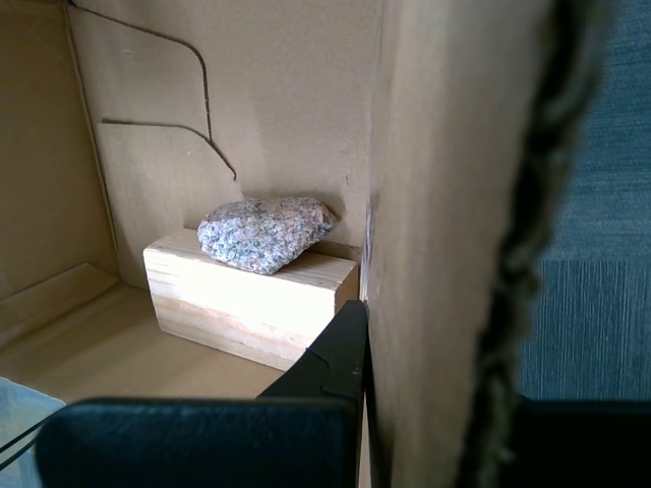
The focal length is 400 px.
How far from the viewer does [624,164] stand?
0.535 ft

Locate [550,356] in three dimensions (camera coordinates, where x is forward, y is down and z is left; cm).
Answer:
(18.9, 5.5, -10.6)

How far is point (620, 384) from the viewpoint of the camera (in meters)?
0.180

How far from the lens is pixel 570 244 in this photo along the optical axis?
0.177m

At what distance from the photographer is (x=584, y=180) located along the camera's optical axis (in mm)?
170

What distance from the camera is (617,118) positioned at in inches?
6.33

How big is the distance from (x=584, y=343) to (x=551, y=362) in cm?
1.7

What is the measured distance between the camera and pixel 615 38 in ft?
0.513

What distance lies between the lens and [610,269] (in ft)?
0.566

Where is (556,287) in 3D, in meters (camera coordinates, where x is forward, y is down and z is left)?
(0.182, 0.020, -0.105)

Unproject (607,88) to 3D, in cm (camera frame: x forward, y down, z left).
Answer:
(16.0, -6.4, -11.4)

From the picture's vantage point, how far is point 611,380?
0.593ft

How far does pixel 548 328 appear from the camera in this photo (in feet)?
0.612
